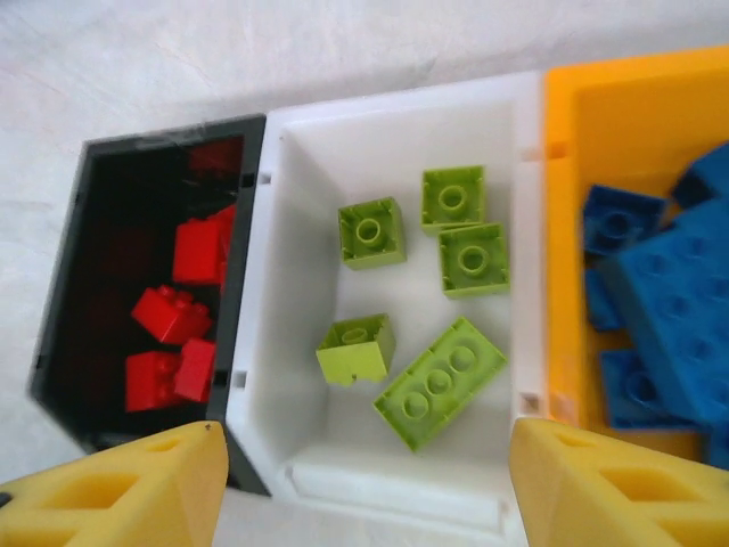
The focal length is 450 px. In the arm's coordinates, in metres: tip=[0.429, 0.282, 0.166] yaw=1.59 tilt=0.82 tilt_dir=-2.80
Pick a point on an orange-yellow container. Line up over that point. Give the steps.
Orange-yellow container: pixel (564, 228)
Going straight down, the gripper lands at: (459, 427)
Offset right in the image ≈ 0.051 m
Offset up in the image ≈ 0.066 m
Image right, in the arm's axes = (cos(yaw), sin(yaw)) = (cos(1.59), sin(1.59)) = (-0.019, 1.000)
Image up, in the arm's axes = (-sin(yaw), cos(yaw)) = (-1.000, -0.019)
Move = offset right * image right + offset up * image up = 0.051 * (-0.019, 1.000) + 0.066 * (-1.000, -0.019) = (-0.067, 0.050) m
Target = tip + move = (0.429, 0.282) + (-0.067, 0.050) = (0.362, 0.332) m
Length of the move = sqrt((-0.067)^2 + 0.050^2) = 0.084 m
Already lined up (within 0.02 m)? 0.084 >= 0.02, so no
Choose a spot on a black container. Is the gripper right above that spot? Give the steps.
Black container: pixel (80, 262)
Going straight down, the gripper lands at: (459, 427)
Offset right in the image ≈ -0.186 m
Offset up in the image ≈ 0.087 m
Image right, in the arm's axes = (cos(yaw), sin(yaw)) = (cos(1.59), sin(1.59)) = (-0.019, 1.000)
Image up, in the arm's axes = (-sin(yaw), cos(yaw)) = (-1.000, -0.019)
Move = offset right * image right + offset up * image up = -0.186 * (-0.019, 1.000) + 0.087 * (-1.000, -0.019) = (-0.083, -0.188) m
Target = tip + move = (0.429, 0.282) + (-0.083, -0.188) = (0.346, 0.094) m
Length of the move = sqrt((-0.083)^2 + (-0.188)^2) = 0.206 m
Lined up (within 0.02 m)? 0.206 >= 0.02, so no
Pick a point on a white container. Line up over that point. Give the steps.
White container: pixel (501, 125)
Going straight down, the gripper lands at: (459, 427)
Offset right in the image ≈ 0.035 m
Offset up in the image ≈ 0.122 m
Image right, in the arm's axes = (cos(yaw), sin(yaw)) = (cos(1.59), sin(1.59)) = (-0.019, 1.000)
Image up, in the arm's axes = (-sin(yaw), cos(yaw)) = (-1.000, -0.019)
Move = offset right * image right + offset up * image up = 0.035 * (-0.019, 1.000) + 0.122 * (-1.000, -0.019) = (-0.123, 0.033) m
Target = tip + move = (0.429, 0.282) + (-0.123, 0.033) = (0.306, 0.315) m
Length of the move = sqrt((-0.123)^2 + 0.033^2) = 0.127 m
Already lined up (within 0.02 m)? 0.127 >= 0.02, so no
